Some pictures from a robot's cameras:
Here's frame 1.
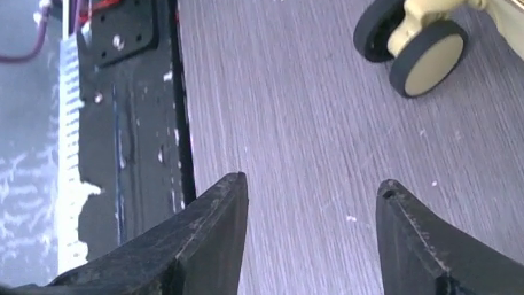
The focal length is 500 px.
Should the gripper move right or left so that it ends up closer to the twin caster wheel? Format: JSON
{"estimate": "right"}
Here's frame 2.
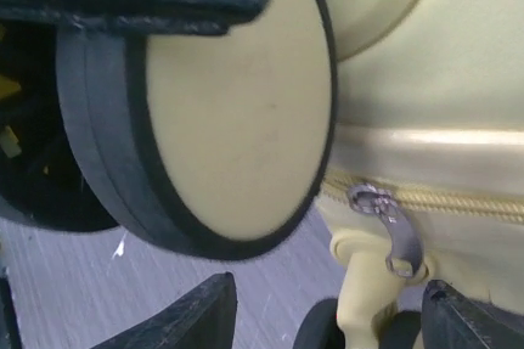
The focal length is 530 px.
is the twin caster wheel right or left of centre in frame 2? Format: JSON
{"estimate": "left"}
